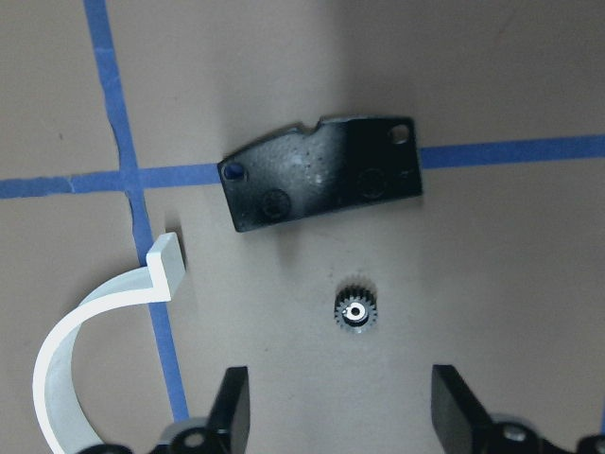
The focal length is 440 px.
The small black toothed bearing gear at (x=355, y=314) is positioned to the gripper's right.
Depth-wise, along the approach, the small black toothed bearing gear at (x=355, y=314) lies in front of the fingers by 6.3 cm.
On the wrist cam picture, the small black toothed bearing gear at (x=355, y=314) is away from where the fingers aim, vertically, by 0.7 cm up.
